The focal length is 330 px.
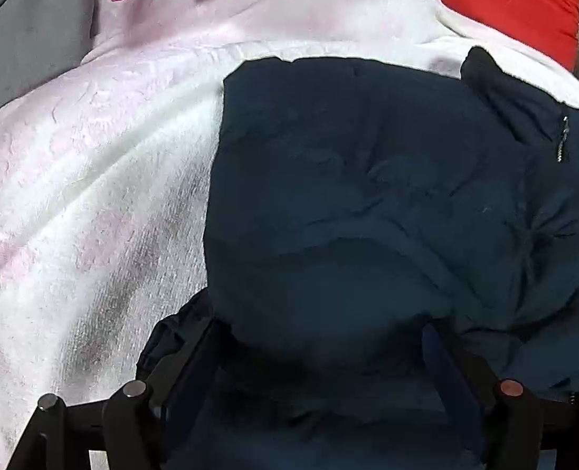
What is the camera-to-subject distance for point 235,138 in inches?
6.02

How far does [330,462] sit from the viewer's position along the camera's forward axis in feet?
0.339

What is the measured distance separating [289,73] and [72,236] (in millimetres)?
157

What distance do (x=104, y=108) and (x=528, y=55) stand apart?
0.569m

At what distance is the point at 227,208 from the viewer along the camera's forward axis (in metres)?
0.136

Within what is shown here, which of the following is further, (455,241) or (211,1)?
(211,1)

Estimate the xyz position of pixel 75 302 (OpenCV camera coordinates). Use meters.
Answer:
(-0.112, 0.034, 0.139)

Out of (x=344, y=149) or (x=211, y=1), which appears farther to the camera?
(x=211, y=1)

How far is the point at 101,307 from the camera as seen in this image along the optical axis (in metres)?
0.140

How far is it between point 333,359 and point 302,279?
33 millimetres

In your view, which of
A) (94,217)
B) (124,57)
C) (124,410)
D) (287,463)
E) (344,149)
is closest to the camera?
(124,410)

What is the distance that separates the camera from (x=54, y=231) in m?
0.158

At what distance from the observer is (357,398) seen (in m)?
0.115

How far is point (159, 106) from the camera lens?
8.08 inches

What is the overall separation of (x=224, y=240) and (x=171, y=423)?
0.255 feet

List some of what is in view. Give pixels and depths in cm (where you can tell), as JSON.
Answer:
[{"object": "navy puffer jacket", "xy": [374, 215], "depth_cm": 12.5}, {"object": "grey garment", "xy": [9, 29]}]

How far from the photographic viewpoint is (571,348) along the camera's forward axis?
9.0 centimetres

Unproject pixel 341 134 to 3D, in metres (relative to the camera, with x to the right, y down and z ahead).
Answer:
(0.024, -0.047, 0.145)
